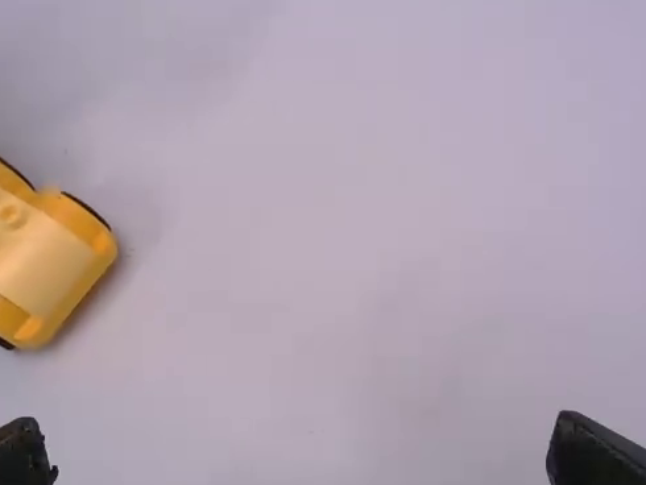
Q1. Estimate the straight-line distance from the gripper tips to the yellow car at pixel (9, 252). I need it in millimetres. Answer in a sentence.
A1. The distance from the fingertips to the yellow car at pixel (9, 252) is 136 millimetres.

